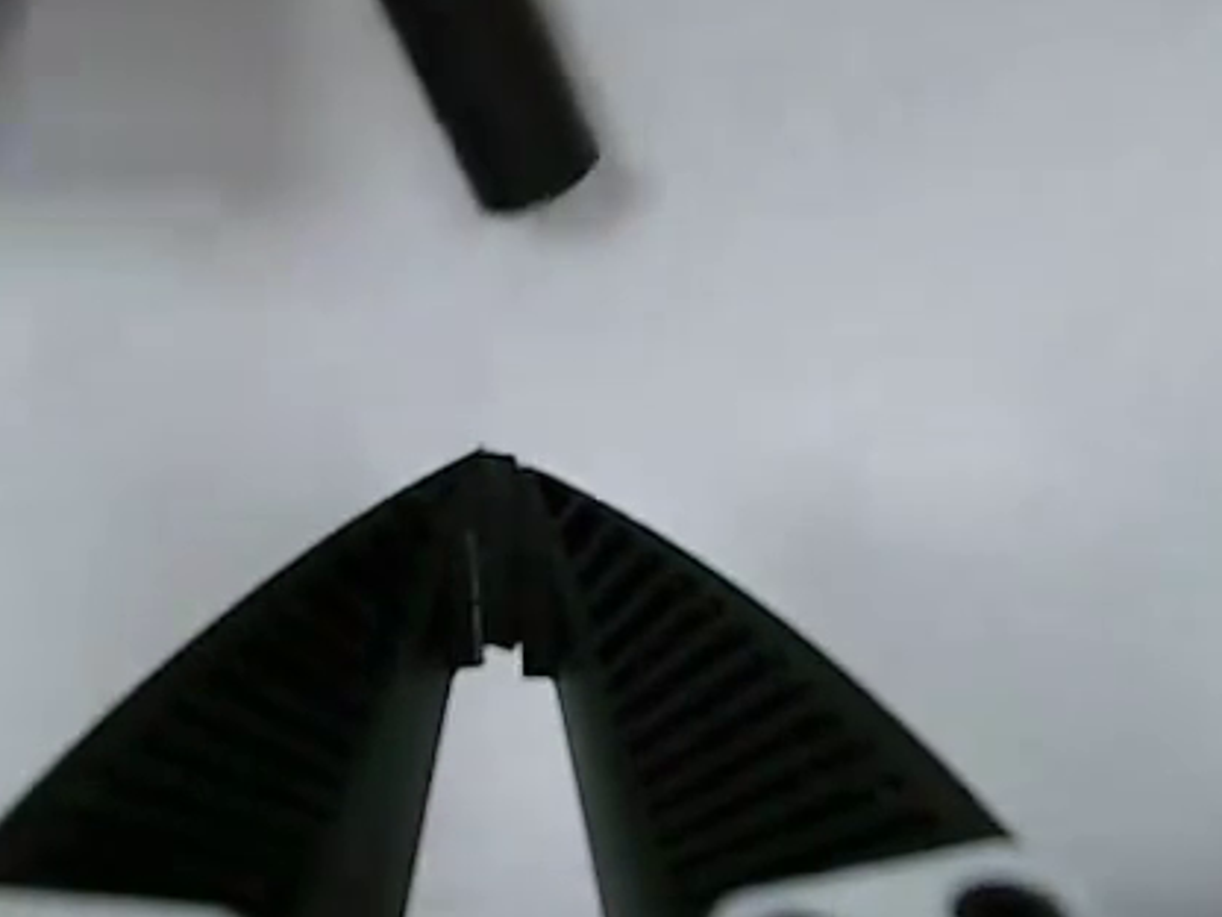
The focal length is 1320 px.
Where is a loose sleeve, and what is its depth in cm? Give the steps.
Location: (483, 60)
Edges: (428, 96), (552, 35)
Span in pixels = √((552 − 428)² + (96 − 35)²) = 138 px
Actual span ≈ 1.8 cm
Distance = focal length × actual span ÷ span in pixels = 1320 × 1.8 ÷ 138 = 17.2 cm
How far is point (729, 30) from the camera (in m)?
0.178
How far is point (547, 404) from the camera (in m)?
0.200
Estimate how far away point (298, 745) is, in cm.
9.4
